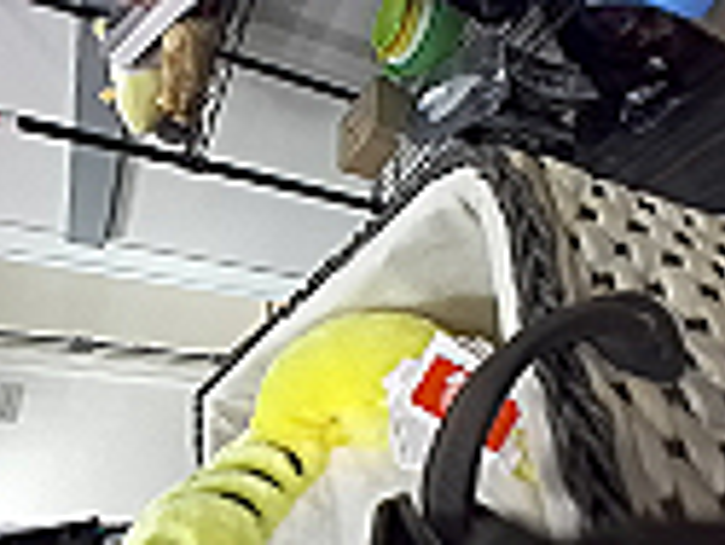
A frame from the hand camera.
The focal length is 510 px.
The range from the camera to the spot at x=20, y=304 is 260.4 centimeters.
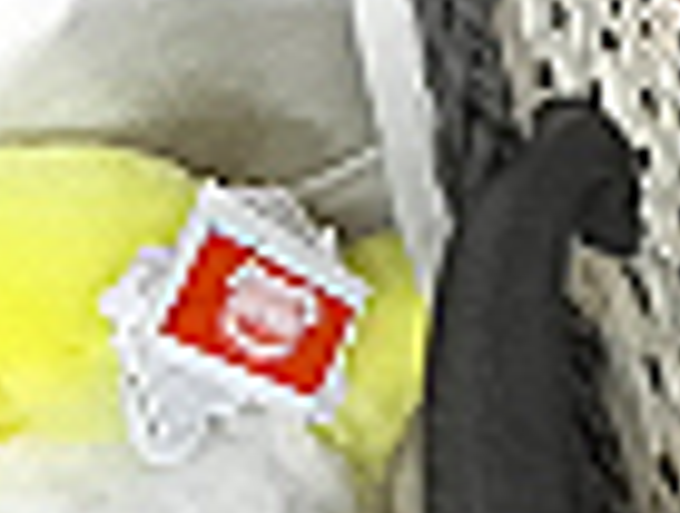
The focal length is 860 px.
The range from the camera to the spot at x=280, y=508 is 22.6 centimeters.
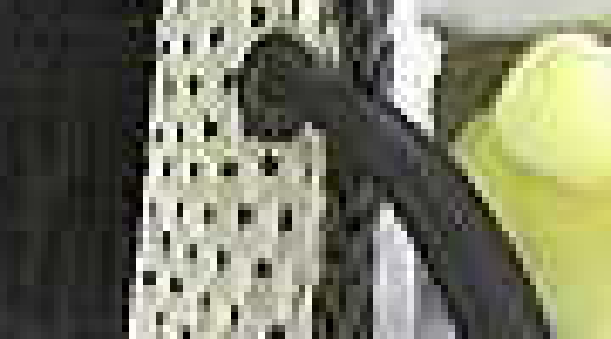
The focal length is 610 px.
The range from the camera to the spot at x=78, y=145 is 33.8 centimeters.
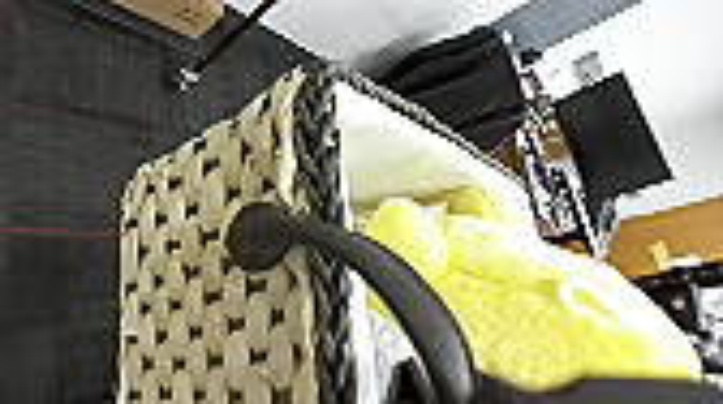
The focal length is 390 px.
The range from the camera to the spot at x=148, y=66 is 128.7 centimeters.
